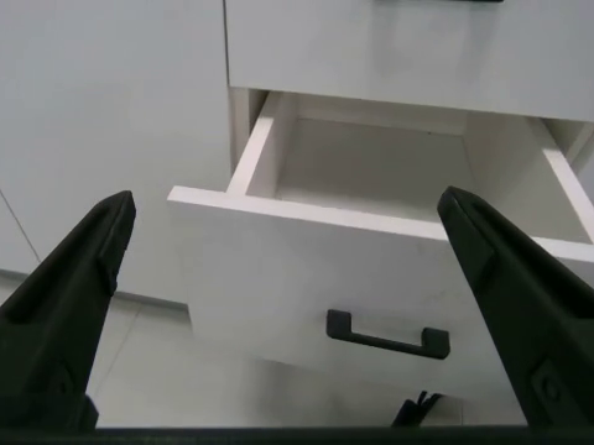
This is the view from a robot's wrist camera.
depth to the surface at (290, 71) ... 402mm.
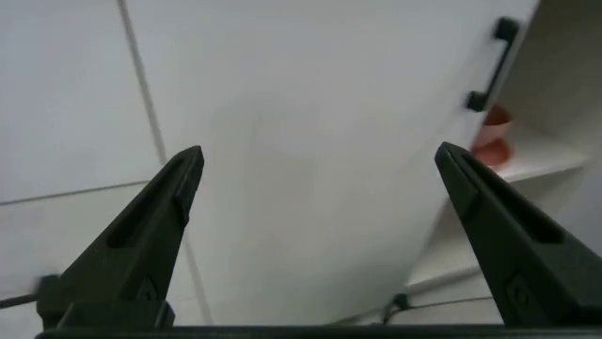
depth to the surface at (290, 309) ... 493mm.
